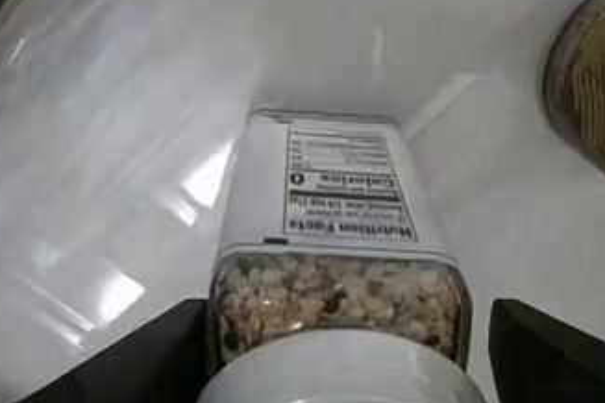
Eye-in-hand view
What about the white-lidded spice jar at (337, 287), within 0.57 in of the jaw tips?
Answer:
No
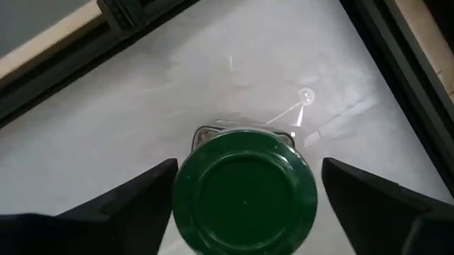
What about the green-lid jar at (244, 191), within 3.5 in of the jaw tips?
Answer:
Yes
